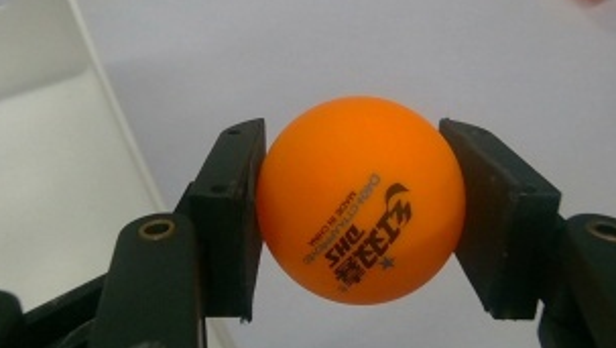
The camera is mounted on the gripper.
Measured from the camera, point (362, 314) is 238 mm away.
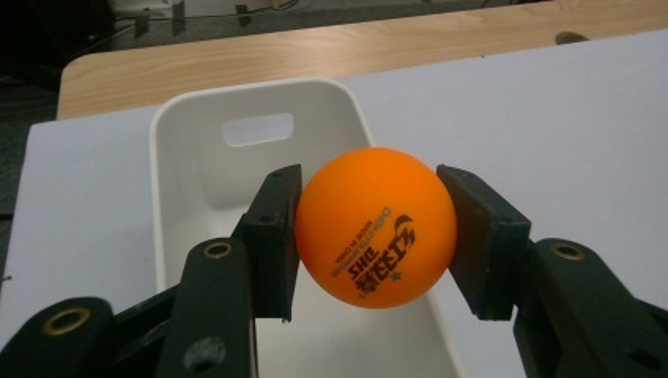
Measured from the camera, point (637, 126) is 316 mm away.
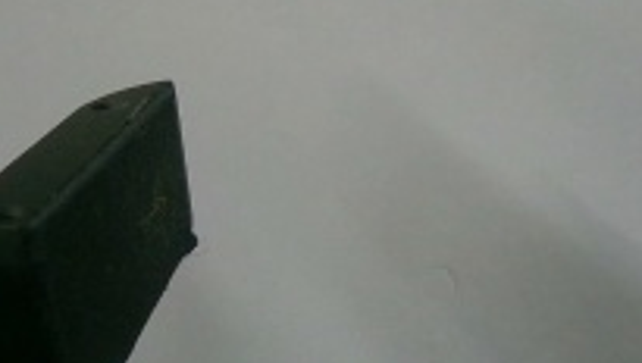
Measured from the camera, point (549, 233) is 132 mm away.
